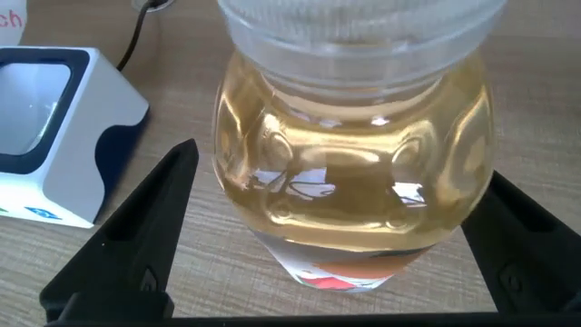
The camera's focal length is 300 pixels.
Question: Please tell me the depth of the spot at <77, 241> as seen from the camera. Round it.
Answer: 8 in.

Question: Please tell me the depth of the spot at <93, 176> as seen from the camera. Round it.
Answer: 8 in.

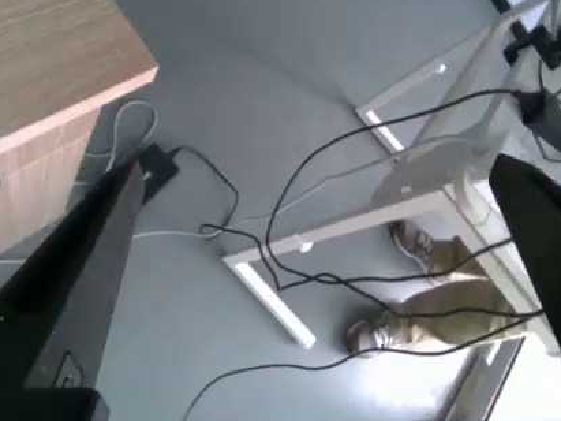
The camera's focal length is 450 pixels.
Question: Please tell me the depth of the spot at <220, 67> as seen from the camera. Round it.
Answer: 51 in.

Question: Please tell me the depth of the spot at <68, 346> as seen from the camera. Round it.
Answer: 3 in.

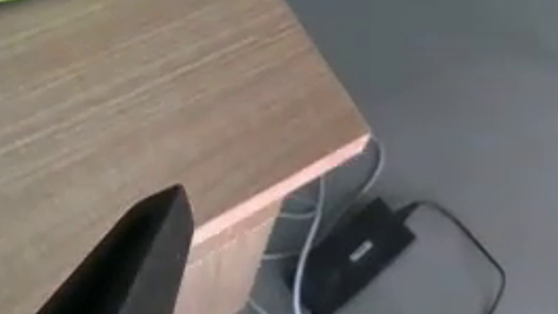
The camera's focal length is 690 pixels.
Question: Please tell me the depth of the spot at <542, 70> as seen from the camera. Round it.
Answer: 51 in.

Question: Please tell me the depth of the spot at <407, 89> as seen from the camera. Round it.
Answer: 49 in.

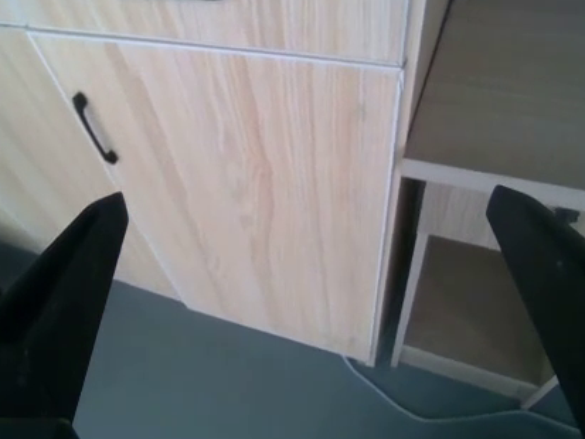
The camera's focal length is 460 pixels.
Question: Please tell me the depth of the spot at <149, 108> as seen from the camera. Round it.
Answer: 22 in.

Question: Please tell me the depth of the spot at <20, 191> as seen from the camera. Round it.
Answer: 34 in.

